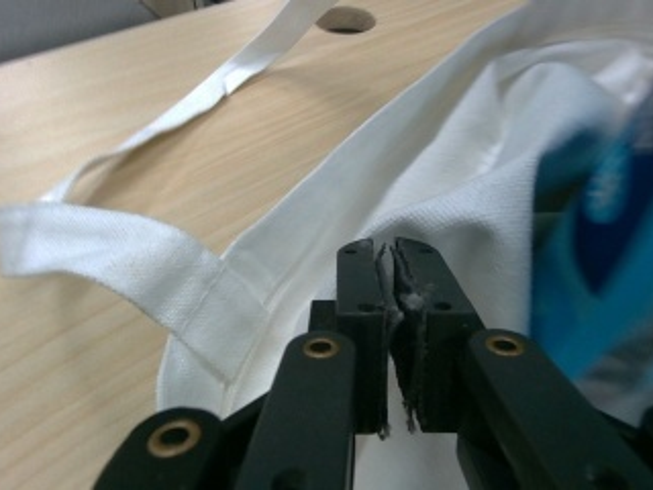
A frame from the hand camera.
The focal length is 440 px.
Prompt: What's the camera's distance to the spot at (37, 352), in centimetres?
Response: around 18 centimetres

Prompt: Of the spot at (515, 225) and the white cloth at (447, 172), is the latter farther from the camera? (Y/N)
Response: Y

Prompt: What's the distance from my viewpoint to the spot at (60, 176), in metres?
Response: around 0.24 metres

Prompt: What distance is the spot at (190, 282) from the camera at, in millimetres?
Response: around 168 millimetres

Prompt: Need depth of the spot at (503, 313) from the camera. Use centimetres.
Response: around 13 centimetres

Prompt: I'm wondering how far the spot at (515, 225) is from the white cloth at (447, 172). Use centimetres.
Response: around 7 centimetres

